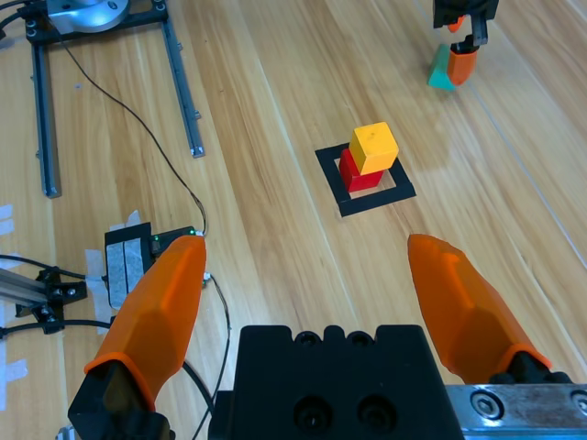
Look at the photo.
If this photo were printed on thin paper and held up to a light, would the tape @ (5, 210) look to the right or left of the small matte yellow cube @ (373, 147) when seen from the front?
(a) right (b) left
b
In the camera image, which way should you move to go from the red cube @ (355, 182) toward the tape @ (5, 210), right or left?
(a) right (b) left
b
